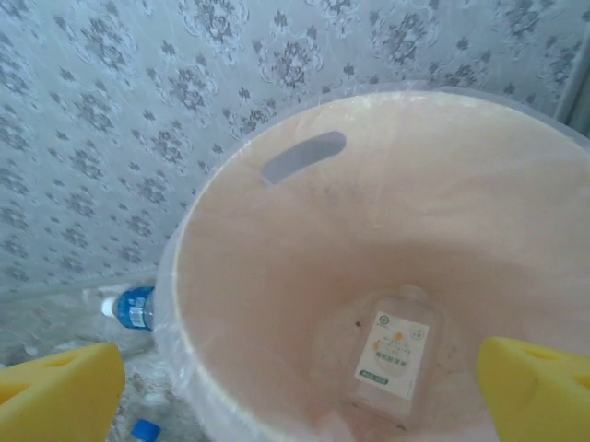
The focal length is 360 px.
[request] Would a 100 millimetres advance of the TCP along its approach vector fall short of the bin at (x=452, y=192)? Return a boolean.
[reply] True
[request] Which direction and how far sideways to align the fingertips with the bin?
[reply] 144 millimetres right.
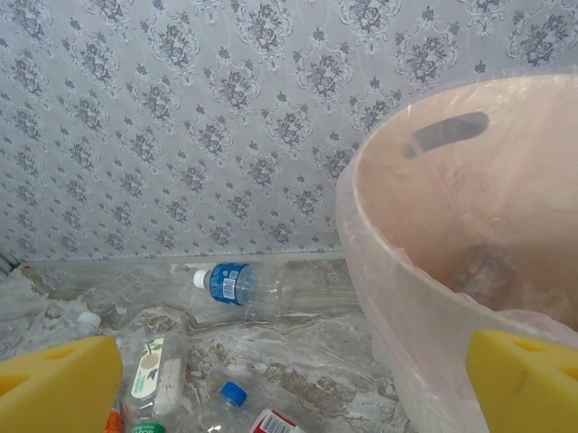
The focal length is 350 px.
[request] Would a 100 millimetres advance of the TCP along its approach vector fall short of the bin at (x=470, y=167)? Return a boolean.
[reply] True
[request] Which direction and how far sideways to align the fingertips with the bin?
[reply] 187 millimetres right.
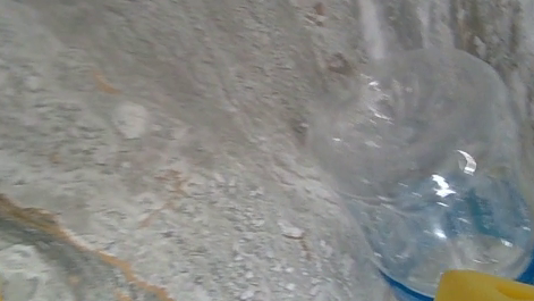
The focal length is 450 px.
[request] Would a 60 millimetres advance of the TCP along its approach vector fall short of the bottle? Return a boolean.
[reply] True
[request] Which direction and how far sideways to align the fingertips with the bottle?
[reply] 98 millimetres right.
